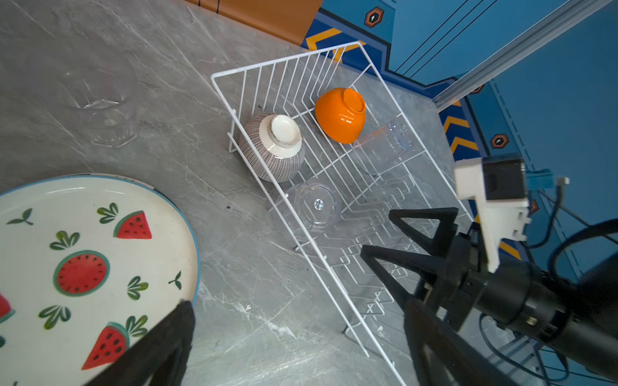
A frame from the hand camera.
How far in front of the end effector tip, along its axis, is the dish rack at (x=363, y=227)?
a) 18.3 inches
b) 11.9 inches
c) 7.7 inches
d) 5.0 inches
b) 11.9 inches
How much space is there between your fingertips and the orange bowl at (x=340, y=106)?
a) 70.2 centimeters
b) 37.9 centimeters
b) 37.9 centimeters
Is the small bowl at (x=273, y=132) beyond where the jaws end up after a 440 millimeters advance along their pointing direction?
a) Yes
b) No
b) No
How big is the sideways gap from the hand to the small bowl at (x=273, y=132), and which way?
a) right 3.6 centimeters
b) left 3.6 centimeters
b) left 3.6 centimeters
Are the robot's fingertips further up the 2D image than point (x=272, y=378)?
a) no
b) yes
b) yes
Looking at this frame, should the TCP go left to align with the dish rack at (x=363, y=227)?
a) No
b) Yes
a) No
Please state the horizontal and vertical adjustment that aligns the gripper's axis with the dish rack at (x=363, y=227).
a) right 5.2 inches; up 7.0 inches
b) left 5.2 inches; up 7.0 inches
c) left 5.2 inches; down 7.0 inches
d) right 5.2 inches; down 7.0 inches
d) right 5.2 inches; down 7.0 inches
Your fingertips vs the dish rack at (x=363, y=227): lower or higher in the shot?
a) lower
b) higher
a) lower
